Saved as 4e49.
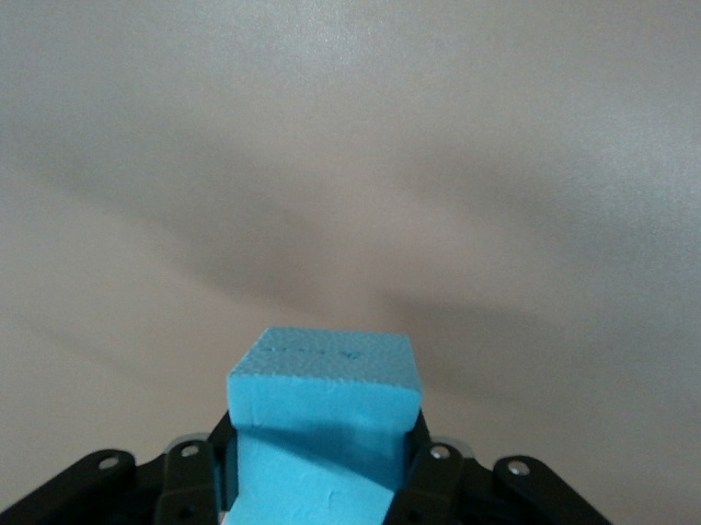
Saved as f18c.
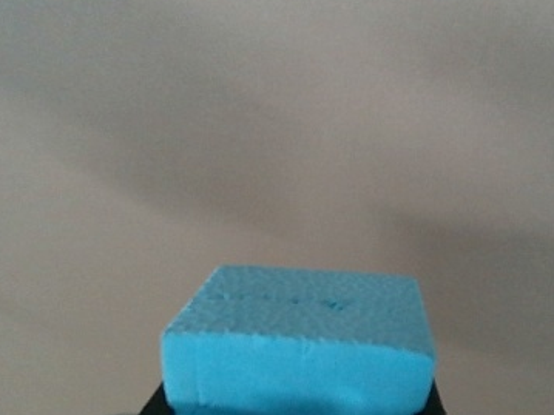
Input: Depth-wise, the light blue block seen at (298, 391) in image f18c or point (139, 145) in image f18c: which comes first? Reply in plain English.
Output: The closer one is the light blue block seen at (298, 391) in image f18c.
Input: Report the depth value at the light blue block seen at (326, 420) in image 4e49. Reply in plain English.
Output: It's about 12.2 cm away.
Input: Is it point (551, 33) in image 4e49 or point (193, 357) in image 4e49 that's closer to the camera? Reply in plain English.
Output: Point (551, 33) in image 4e49 is nearer the lens.
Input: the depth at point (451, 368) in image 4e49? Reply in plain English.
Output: Estimated at 29.4 cm.
